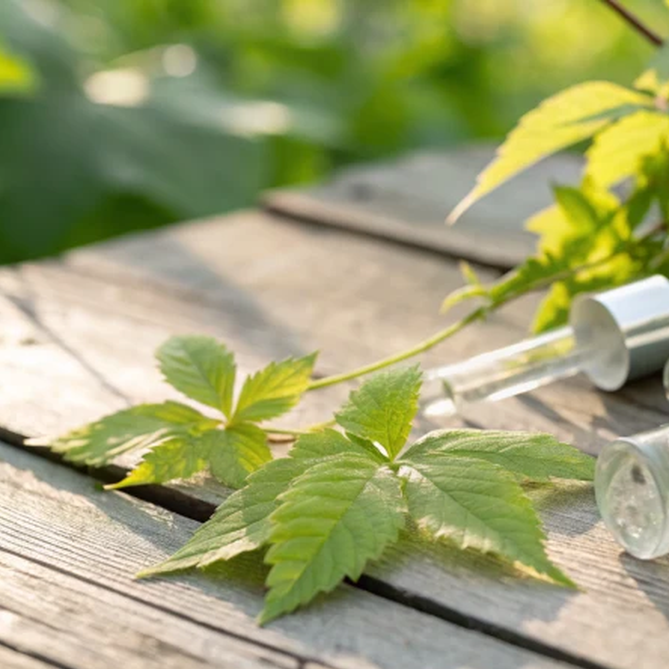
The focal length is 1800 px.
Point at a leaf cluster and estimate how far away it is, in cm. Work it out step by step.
Location: (381, 499)
Edge pixels: (146, 571), (589, 458)
Size in pixels = √((589 − 146)² + (571 − 458)²) = 457 px
Actual size ≈ 9.4 cm
Distance from the camera = focal length × actual size ÷ size in pixels = 1800 × 9.4 ÷ 457 = 37.0 cm
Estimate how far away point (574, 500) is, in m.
0.40
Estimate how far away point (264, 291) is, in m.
0.55
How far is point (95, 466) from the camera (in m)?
0.42
